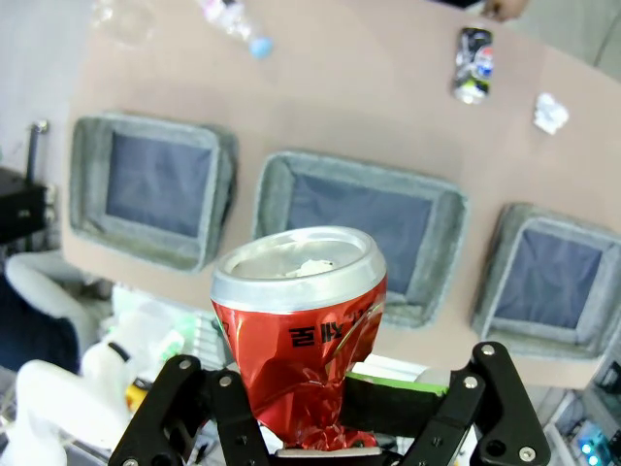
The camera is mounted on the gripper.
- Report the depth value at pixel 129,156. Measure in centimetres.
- 56.7 cm.
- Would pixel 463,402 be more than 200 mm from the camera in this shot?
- nope
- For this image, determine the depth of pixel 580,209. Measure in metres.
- It's 0.481 m away.
